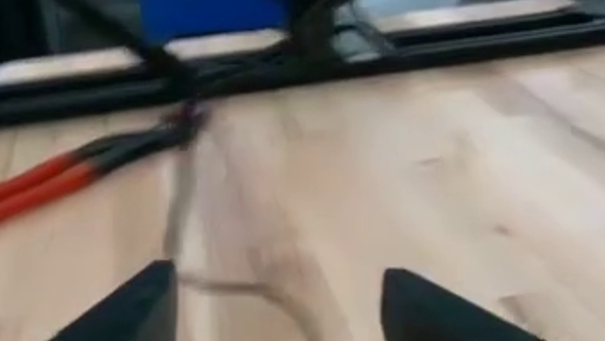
what is distance of pixel x=385, y=74 to the camera -> 63.0 cm
What's the distance to pixel x=473, y=331 from the camera position? -> 8.1 cm
Pixel x=580, y=336 is how far from the camera? -> 33.0 cm
What depth would a depth sensor at the camera report for pixel x=15, y=282? -> 35.7 cm
Estimate depth: pixel x=74, y=108. -> 55.1 cm
Depth to pixel x=437, y=97, please. -> 58.3 cm
